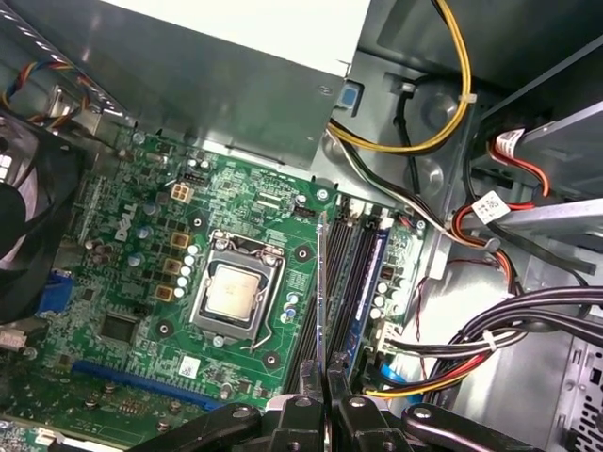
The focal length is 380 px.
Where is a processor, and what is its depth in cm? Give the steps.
Position in the image: (232, 292)
Opposite edges: (225, 315), (238, 269)
Apparent size = √((238 − 225)² + (315 − 269)²) = 48 px
Real size ≈ 3.2 cm
Distance from the camera = focal length × real size / apparent size = 380 × 3.2 / 48 = 25.3 cm
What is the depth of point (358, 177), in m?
0.28
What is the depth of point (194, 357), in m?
0.25
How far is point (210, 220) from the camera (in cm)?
25.7
